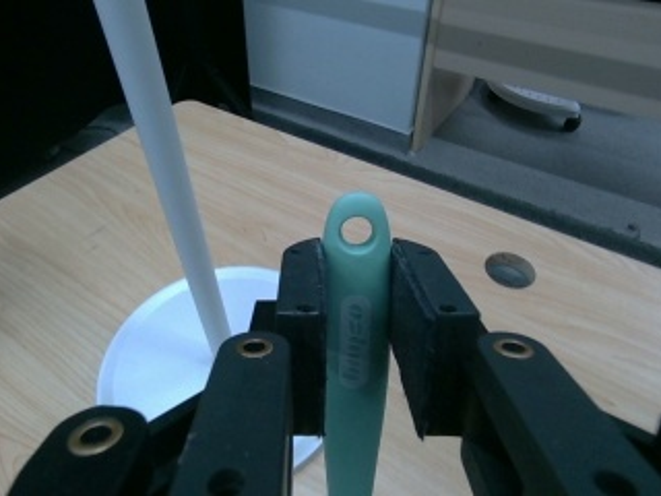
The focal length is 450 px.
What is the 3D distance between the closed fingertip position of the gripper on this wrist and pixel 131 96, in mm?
147

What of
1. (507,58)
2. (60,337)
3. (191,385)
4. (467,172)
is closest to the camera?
(191,385)

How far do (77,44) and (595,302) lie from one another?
1609 mm

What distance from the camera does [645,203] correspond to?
147.8 cm

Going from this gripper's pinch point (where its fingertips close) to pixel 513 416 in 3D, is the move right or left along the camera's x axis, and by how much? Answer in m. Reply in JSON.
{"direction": "right", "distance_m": 0.018}

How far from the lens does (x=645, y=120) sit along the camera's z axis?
184.7 cm

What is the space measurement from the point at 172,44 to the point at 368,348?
181.1 cm

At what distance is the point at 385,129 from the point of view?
1645 mm

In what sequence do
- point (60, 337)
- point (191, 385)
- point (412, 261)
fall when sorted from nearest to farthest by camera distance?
point (412, 261), point (191, 385), point (60, 337)

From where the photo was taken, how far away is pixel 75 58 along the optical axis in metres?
1.421

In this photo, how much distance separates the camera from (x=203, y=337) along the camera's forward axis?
1.259 ft

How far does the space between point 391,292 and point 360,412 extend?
40mm

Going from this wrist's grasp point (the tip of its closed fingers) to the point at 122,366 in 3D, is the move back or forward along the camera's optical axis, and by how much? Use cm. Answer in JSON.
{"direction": "forward", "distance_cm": 24.9}

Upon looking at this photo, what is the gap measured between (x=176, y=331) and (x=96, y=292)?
0.107 m

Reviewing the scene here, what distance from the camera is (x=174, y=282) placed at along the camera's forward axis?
0.425 m

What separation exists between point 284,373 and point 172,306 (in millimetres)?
371

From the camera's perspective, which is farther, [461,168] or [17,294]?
[461,168]

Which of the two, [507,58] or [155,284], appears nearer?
[155,284]

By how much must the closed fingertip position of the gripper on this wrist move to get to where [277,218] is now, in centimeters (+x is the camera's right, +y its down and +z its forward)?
(-6.5, -4.0, 39.6)

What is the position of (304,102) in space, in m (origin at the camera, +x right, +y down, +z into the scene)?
(-0.102, -0.574, 1.767)

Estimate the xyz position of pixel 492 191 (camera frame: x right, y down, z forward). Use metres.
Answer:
(0.541, -0.190, 1.515)

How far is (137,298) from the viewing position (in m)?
0.424

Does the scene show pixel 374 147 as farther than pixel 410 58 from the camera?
Yes

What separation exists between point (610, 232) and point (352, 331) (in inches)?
60.00

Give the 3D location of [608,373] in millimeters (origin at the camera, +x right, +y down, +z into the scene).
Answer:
(231, 104, 377)

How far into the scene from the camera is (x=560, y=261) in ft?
1.535

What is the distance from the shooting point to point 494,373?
65mm
